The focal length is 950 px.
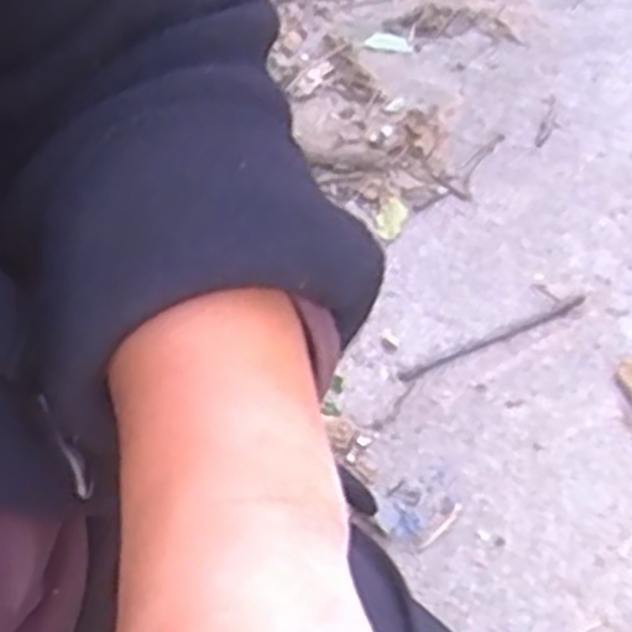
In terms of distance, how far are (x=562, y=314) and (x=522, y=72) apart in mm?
399

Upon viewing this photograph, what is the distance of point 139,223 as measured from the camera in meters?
0.26

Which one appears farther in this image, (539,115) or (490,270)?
(539,115)

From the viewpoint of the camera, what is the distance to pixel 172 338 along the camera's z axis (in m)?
0.24

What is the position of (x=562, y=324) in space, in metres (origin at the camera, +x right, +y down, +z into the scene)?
(0.230, 0.007, 0.908)

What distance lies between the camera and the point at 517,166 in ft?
3.48

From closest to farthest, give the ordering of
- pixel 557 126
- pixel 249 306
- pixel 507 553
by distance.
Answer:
pixel 249 306
pixel 507 553
pixel 557 126

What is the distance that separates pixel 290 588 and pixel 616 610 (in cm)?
58.8

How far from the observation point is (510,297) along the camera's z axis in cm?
93.1

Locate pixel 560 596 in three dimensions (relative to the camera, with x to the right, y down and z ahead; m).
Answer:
(0.181, 0.208, 0.728)

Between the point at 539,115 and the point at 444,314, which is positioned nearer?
the point at 444,314

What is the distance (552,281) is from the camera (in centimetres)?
94.3

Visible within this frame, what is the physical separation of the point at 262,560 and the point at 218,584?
0.038 feet

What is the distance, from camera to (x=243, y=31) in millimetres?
312

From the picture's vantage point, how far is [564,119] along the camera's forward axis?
1111 mm

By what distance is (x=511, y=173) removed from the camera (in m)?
1.05

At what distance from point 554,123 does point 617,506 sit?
0.50m

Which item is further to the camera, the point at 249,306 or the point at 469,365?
the point at 469,365

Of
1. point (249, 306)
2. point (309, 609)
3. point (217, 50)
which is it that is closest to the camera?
point (309, 609)

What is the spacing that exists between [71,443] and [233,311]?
0.08 m

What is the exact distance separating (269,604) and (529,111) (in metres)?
1.00

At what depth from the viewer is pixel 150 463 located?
8.75 inches

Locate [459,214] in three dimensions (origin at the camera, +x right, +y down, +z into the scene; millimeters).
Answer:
(151, -108, 1013)
